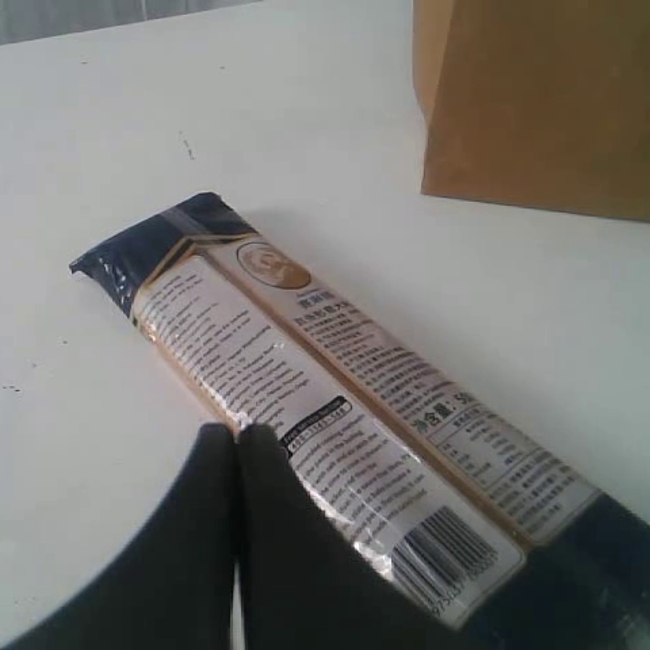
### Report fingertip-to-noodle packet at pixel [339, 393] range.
roughly 0.156 metres

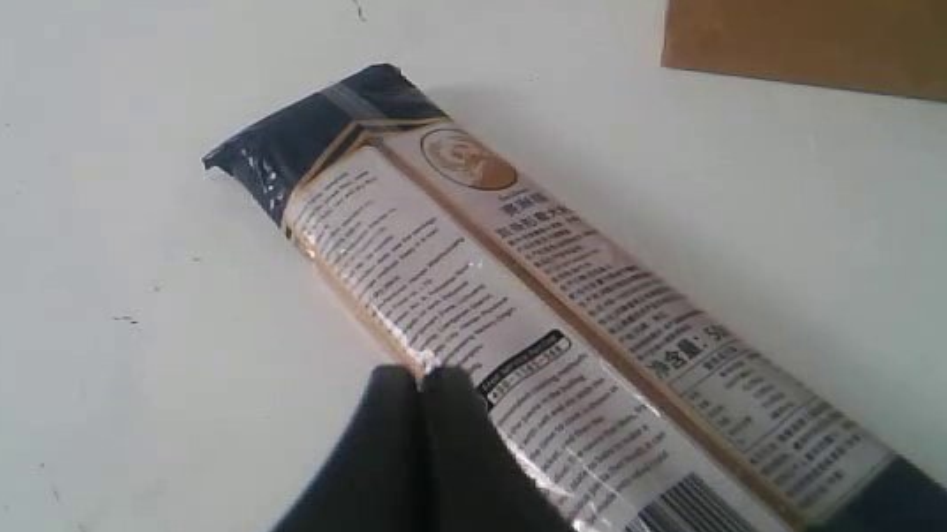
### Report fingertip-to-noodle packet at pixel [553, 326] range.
roughly 0.149 metres

